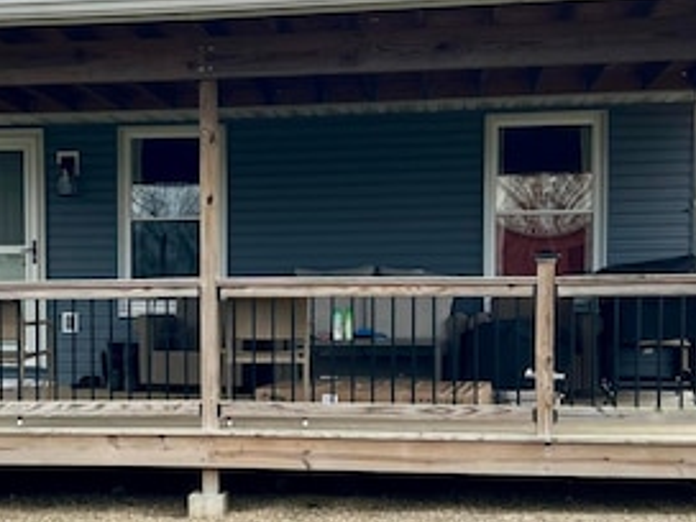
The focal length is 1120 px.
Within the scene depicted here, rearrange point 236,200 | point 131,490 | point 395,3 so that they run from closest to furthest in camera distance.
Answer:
point 395,3, point 131,490, point 236,200

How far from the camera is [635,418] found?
699cm

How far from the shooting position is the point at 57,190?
9.16m

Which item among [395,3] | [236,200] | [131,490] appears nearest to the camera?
[395,3]

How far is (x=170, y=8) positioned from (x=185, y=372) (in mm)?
2723

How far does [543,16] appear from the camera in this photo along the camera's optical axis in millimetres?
6553

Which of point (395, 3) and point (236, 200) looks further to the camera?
point (236, 200)

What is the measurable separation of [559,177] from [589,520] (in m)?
3.49

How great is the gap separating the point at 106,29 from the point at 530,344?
11.7 ft

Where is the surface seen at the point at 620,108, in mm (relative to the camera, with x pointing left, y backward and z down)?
(-2069, -9201, -1163)

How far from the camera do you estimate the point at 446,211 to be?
9.24m

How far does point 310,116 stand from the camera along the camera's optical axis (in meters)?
9.18

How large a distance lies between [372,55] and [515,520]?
275 centimetres

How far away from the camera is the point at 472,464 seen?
21.4 ft

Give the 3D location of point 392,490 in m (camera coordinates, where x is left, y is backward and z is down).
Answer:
(-0.28, -7.21, 1.47)

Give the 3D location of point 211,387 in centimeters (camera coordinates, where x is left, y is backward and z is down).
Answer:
(80, -651, 74)

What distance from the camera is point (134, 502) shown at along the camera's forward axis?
6.86 metres

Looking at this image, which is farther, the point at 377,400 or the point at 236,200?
the point at 236,200

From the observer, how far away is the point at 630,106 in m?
9.17

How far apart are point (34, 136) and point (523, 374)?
440 centimetres

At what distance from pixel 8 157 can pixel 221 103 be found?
77.5 inches

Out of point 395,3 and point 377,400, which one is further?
point 377,400

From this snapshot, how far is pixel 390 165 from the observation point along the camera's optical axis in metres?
9.25
